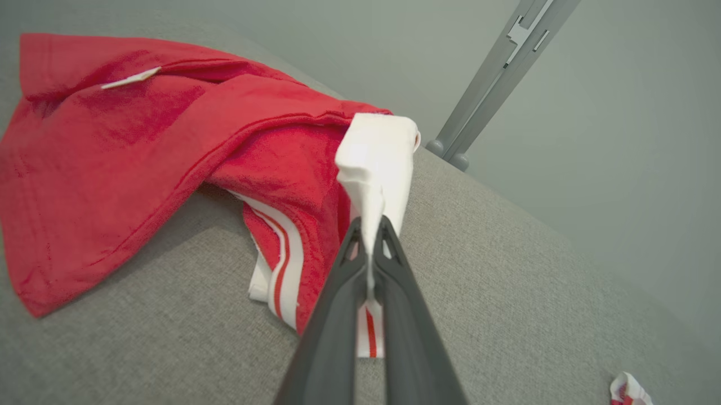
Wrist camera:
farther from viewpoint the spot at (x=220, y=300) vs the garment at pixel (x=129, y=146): The garment at pixel (x=129, y=146).
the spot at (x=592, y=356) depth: 21.1 centimeters.
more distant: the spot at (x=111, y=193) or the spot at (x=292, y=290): The spot at (x=111, y=193).
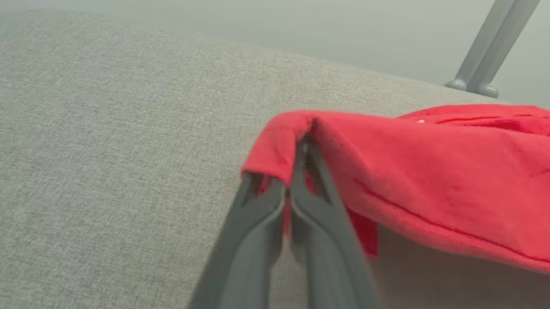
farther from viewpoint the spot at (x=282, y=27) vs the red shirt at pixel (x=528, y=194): The spot at (x=282, y=27).
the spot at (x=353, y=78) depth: 39.4 centimeters.
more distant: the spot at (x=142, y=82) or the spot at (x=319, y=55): The spot at (x=319, y=55).
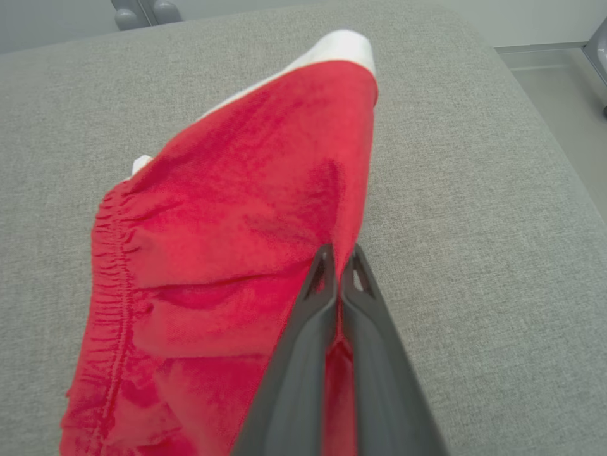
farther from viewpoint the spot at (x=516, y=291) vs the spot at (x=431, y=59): The spot at (x=431, y=59).
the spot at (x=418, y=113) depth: 24.1 centimeters.
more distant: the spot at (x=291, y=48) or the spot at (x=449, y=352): The spot at (x=291, y=48).
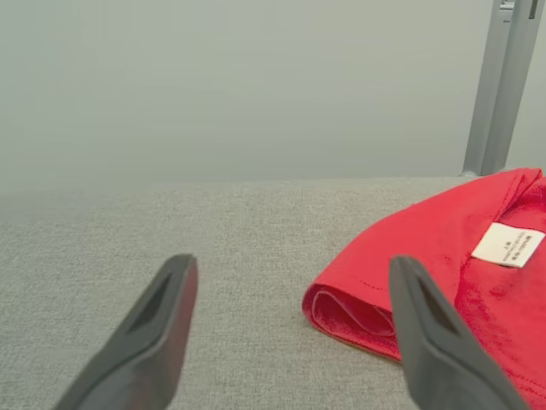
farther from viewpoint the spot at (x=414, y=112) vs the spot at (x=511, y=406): The spot at (x=414, y=112).
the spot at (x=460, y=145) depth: 76.2 centimeters.
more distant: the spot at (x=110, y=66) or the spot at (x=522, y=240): The spot at (x=110, y=66).
